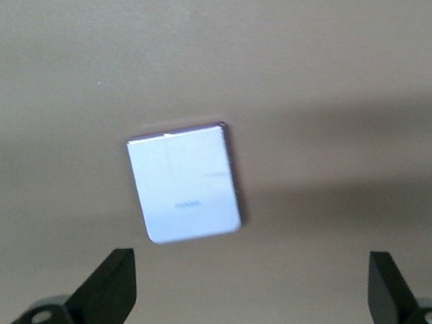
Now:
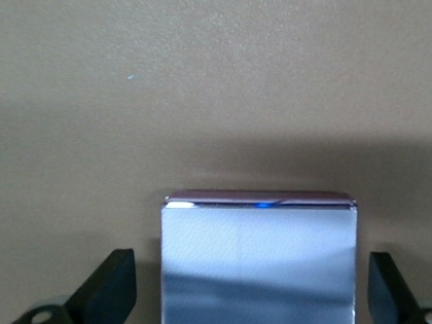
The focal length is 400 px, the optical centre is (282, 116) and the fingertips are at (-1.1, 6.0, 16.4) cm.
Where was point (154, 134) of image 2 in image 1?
[121, 117]
